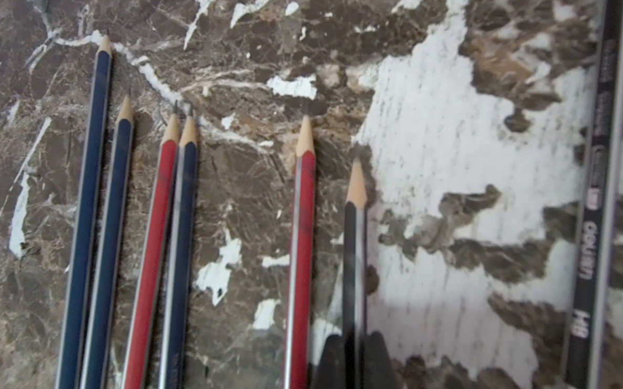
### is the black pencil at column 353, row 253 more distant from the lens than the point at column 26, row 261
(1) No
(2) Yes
1

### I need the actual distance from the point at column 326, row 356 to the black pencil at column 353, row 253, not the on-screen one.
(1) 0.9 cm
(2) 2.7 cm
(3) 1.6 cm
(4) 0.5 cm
2

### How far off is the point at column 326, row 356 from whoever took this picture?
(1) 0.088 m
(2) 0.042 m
1

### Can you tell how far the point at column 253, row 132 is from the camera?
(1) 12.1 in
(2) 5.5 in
2

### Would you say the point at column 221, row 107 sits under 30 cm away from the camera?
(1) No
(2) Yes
2

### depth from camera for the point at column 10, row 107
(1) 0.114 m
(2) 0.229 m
2

